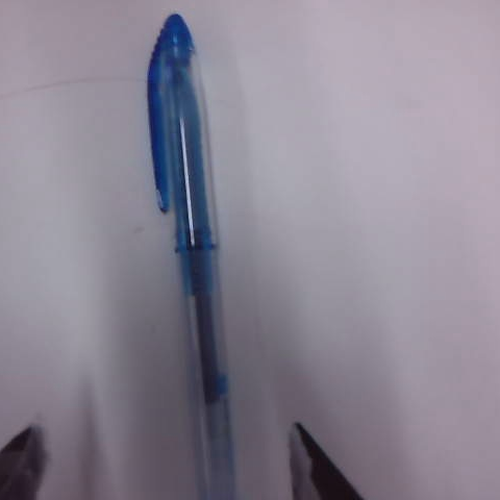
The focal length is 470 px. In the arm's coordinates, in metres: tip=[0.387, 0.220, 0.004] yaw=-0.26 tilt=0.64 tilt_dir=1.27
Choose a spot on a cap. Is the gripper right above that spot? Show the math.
Cap: at (179, 136)
Spot straight below the gripper: (169, 383)
Gap right in the picture: about 0.001 m
Gap up in the picture: about 0.074 m
Picture right, in the arm's axes = (cos(yaw), sin(yaw)) = (cos(-0.26), sin(-0.26)) = (0.966, -0.257)
Picture up, in the arm's axes = (-sin(yaw), cos(yaw)) = (0.257, 0.966)
Move = gap right * picture right + gap up * picture up = 0.001 * (0.966, -0.257) + 0.074 * (0.257, 0.966) = (0.020, 0.071) m
Target = tip + move = (0.387, 0.220) + (0.020, 0.071) = (0.407, 0.291) m
Distance to move = sqrt(0.020^2 + 0.071^2) = 0.074 m
Lined up (within 0.02 m)? 0.074 >= 0.02, so no
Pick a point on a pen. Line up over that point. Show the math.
Pen: at (200, 314)
Spot straight below the gripper: (169, 383)
Gap right in the picture: about 0.009 m
Gap up in the picture: about 0.022 m
Picture right, in the arm's axes = (cos(yaw), sin(yaw)) = (cos(-0.26), sin(-0.26)) = (0.966, -0.257)
Picture up, in the arm's axes = (-sin(yaw), cos(yaw)) = (0.257, 0.966)
Move = gap right * picture right + gap up * picture up = 0.009 * (0.966, -0.257) + 0.022 * (0.257, 0.966) = (0.014, 0.019) m
Target = tip + move = (0.387, 0.220) + (0.014, 0.019) = (0.401, 0.239) m
Distance to move = sqrt(0.014^2 + 0.019^2) = 0.024 m
Lined up to begin with (within 0.02 m)? 0.024 >= 0.02, so no
